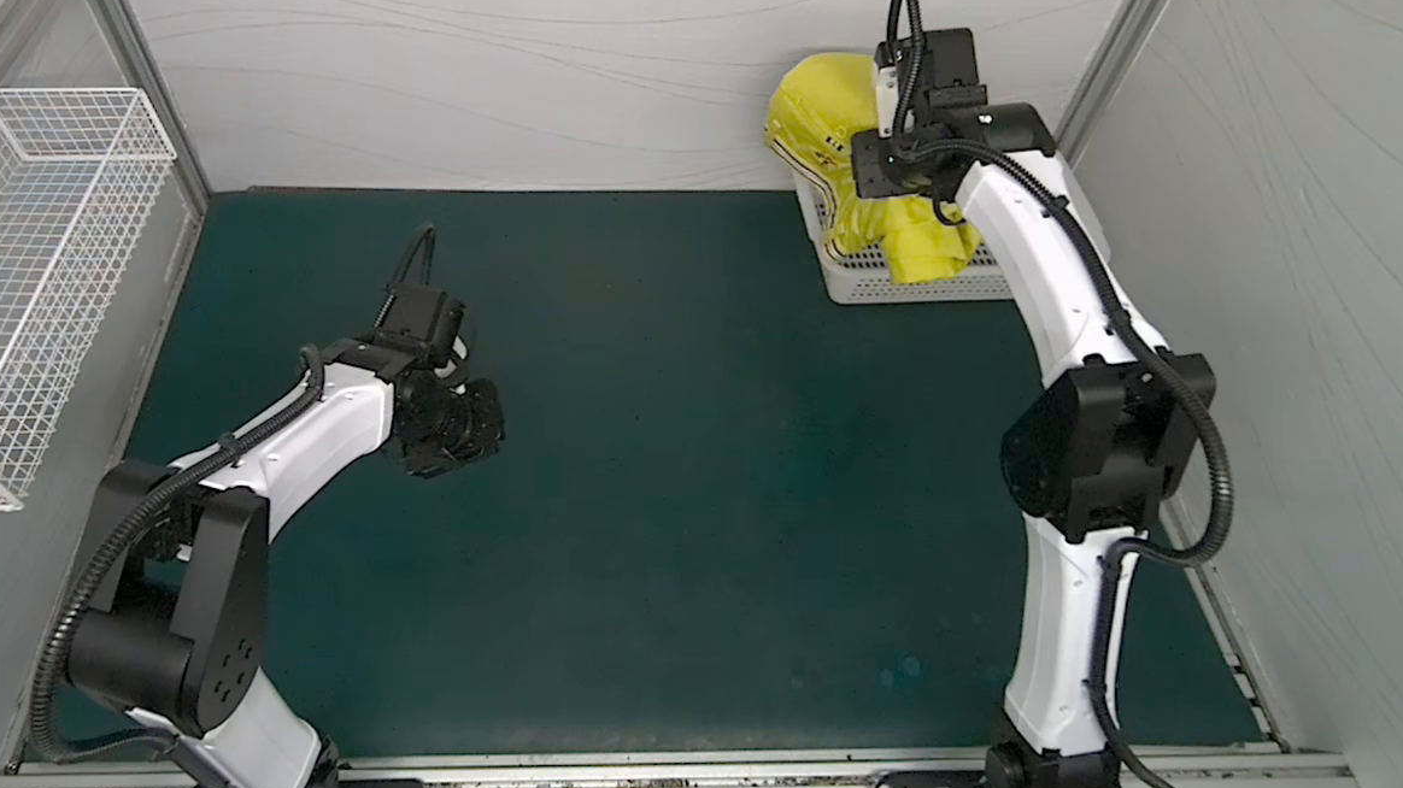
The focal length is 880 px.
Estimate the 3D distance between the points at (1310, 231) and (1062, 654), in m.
0.492
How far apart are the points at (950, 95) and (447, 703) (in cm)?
69.8
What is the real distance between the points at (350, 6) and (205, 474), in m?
0.692
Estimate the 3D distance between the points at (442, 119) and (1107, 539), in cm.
86.7
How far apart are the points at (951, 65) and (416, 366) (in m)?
0.495
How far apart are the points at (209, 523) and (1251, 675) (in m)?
0.985
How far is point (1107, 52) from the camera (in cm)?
107.0
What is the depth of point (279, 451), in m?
0.537
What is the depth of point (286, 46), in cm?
108.0
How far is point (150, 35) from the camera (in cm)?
106.2
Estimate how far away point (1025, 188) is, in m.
0.621
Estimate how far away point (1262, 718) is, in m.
0.824
